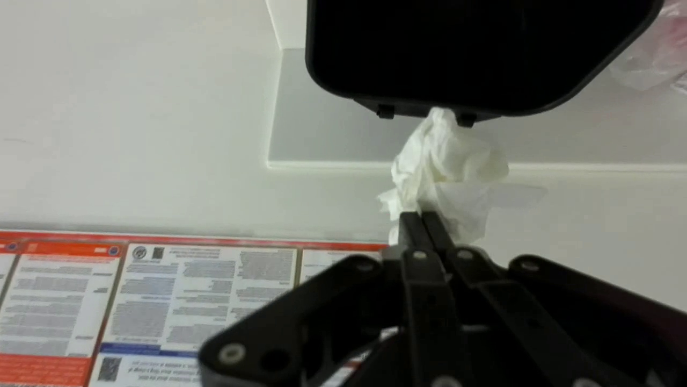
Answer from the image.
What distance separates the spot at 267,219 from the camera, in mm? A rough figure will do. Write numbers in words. four hundred seventy-two millimetres
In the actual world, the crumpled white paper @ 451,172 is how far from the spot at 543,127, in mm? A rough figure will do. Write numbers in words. three hundred sixty-eight millimetres
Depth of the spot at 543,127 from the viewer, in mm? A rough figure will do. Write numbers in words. four hundred seventy-five millimetres
